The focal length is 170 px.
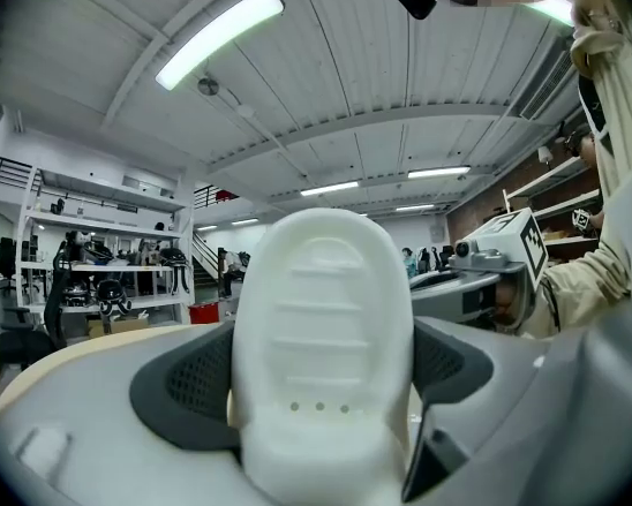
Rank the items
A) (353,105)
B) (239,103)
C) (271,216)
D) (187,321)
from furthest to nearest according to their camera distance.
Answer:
(271,216), (187,321), (353,105), (239,103)

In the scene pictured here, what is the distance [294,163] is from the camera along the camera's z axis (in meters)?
2.92

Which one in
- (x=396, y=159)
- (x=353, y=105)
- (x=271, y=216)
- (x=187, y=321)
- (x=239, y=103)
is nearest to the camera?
(x=239, y=103)

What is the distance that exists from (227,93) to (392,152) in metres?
2.77

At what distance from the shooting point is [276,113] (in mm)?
1805

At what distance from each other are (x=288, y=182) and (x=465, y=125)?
3699mm

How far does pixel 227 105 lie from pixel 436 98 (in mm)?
2546

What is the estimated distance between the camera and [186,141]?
6.568 ft

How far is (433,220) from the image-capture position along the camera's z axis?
190.20 inches

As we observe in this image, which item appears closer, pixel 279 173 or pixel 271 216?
pixel 279 173

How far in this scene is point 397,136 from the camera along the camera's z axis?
2.28 metres

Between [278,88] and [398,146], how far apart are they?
219.0 centimetres

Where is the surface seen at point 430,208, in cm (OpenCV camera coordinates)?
(364.5, -139.8, 478.6)

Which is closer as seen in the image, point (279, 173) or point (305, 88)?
point (305, 88)

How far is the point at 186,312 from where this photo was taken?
222.5 cm

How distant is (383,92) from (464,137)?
190.6cm

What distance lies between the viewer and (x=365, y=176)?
3766 millimetres

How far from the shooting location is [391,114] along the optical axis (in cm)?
170.9

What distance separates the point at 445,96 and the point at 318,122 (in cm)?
171.6

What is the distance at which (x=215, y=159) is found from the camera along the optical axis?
2.65 m

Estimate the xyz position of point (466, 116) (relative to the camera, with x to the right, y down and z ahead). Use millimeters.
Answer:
(1949, -1747, 1416)

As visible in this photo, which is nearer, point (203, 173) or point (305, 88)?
point (305, 88)

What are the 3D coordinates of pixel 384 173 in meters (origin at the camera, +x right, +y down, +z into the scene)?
(1.564, -1.815, 3.568)
